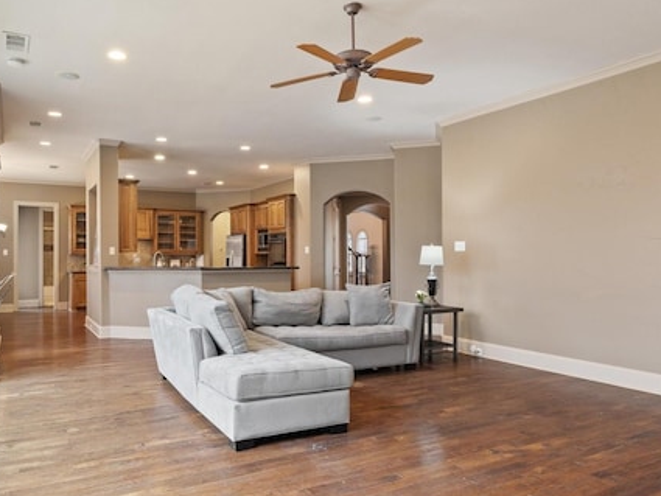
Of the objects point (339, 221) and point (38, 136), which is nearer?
point (38, 136)

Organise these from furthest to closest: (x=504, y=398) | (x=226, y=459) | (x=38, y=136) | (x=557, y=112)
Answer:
1. (x=38, y=136)
2. (x=557, y=112)
3. (x=504, y=398)
4. (x=226, y=459)

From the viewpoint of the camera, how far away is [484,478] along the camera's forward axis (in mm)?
2766

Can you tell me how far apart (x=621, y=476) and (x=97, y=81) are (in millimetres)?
5136

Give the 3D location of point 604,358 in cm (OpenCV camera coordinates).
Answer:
(252, 104, 501)

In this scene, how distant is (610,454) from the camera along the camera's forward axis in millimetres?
3171

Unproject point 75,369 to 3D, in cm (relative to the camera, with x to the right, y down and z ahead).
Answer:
(-268, 127, 505)

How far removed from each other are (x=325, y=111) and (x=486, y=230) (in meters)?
2.35

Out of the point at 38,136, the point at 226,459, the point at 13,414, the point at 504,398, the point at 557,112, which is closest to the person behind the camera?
the point at 226,459

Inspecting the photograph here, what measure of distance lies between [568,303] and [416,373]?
165 cm

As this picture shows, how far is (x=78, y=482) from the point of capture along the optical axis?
2.50 meters

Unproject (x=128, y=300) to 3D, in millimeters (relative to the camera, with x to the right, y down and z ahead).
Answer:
(-2981, 779, 7187)

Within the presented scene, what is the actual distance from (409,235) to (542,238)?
2710 mm

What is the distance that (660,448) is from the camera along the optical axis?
10.9 feet

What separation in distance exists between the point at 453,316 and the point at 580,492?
11.8 feet

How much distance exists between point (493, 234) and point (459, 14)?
288cm

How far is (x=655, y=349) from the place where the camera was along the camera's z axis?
466 centimetres

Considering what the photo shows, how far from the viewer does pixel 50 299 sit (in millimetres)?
11499

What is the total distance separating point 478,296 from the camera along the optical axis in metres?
6.22

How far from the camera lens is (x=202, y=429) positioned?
3.36 meters

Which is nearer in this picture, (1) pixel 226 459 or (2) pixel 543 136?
(1) pixel 226 459

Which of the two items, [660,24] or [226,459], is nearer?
[226,459]

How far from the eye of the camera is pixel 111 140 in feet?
23.8
